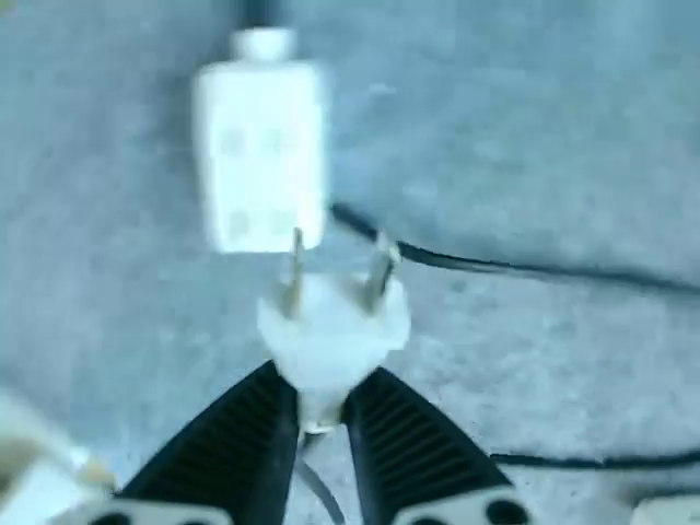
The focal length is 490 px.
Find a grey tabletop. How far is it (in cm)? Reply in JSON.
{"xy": [547, 131], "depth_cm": 13.4}
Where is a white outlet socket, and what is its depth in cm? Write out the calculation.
Position in the image: (264, 148)
Edge pixels: (260, 27), (260, 252)
Size in pixels = 252 - 27 = 225 px
Physical size ≈ 5.7 cm
Depth = focal length · physical size / size in pixels = 490 · 5.7 / 225 = 12.4 cm
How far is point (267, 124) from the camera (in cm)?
12.3
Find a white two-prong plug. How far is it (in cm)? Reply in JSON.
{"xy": [334, 329], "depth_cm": 11.1}
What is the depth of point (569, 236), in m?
0.15
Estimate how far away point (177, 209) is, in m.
0.16
